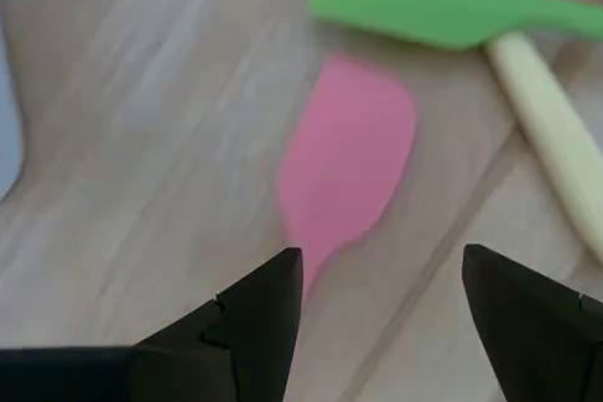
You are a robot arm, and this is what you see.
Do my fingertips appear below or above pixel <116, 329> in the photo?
above
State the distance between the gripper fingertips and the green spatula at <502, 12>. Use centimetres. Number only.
8.5
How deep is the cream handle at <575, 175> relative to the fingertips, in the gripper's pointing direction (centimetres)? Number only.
2.5
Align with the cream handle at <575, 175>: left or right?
right
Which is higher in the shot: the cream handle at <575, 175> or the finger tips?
the cream handle at <575, 175>
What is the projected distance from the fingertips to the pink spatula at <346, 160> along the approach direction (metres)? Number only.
0.032
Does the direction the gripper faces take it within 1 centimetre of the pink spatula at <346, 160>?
no
